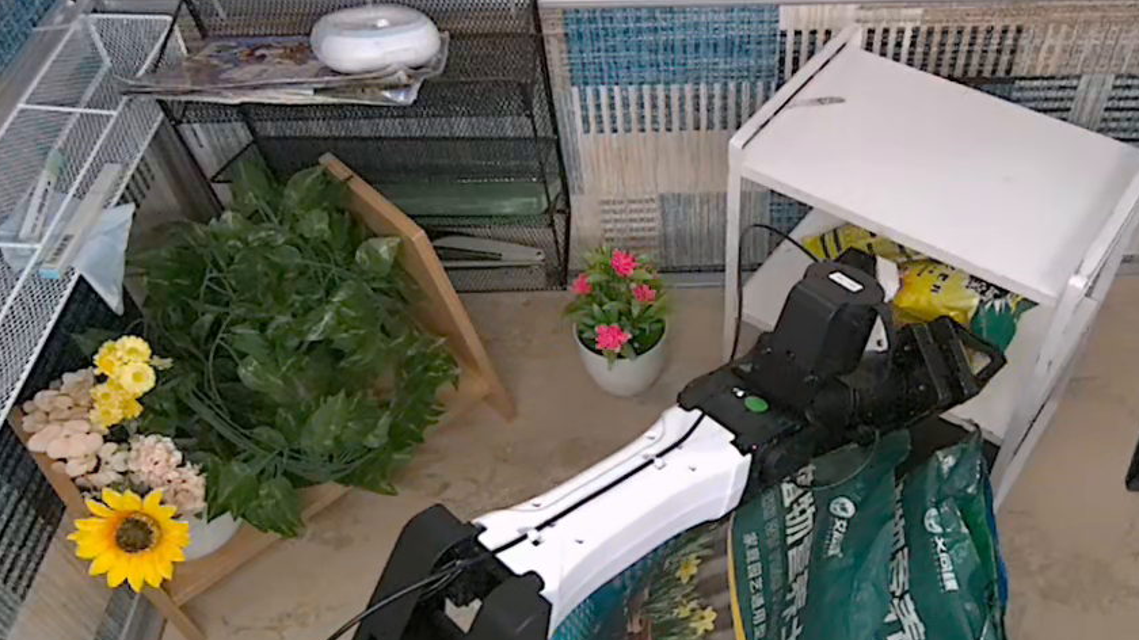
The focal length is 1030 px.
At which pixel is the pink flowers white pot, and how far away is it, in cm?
(620, 316), 100.8 cm
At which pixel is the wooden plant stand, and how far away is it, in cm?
(475, 370), 102.5 cm
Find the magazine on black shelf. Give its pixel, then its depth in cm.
(274, 71), 90.6 cm
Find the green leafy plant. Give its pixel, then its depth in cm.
(286, 343), 86.2 cm
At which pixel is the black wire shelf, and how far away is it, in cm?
(423, 95), 85.1 cm
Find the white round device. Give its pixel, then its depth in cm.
(355, 35), 88.5 cm
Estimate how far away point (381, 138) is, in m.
1.110
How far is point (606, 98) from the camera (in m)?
1.085
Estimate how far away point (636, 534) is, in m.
0.588
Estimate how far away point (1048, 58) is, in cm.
105.3
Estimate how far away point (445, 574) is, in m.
0.567
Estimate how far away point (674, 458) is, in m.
0.616
